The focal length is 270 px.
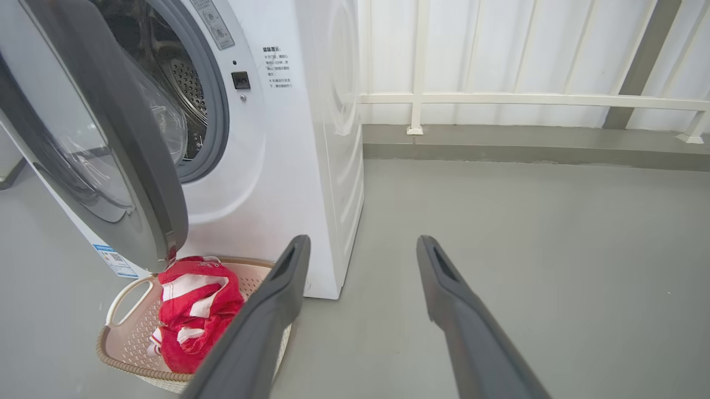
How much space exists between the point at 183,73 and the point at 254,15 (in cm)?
17.6

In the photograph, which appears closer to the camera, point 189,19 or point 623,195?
point 189,19

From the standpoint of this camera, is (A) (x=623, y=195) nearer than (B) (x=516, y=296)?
No

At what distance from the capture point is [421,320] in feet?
1.93

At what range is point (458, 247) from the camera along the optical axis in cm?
76.5

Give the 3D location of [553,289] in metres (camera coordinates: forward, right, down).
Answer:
(0.625, 0.469, 0.156)

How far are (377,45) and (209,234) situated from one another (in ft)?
3.55

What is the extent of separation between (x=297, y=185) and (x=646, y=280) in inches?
33.12

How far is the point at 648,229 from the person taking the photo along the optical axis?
0.76 metres

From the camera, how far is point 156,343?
0.48m

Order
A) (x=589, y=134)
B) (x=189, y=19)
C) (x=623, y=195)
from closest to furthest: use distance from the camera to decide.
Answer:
(x=189, y=19)
(x=623, y=195)
(x=589, y=134)

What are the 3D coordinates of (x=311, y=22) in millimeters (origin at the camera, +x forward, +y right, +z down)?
(343, -54, -258)

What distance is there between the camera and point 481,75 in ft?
3.82

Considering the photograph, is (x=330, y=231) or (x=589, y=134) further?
(x=589, y=134)

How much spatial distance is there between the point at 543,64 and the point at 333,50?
111.3cm

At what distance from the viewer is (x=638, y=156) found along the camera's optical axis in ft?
3.41

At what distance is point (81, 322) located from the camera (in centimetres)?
64.1

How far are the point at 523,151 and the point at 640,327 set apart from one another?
2.620ft

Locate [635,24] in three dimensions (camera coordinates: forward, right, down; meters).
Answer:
(0.956, 1.087, -0.769)

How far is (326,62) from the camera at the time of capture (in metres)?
0.42

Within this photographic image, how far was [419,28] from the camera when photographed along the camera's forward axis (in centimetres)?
105.1

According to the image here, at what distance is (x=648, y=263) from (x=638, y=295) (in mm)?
143

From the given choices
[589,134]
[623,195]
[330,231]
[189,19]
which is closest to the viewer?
[189,19]
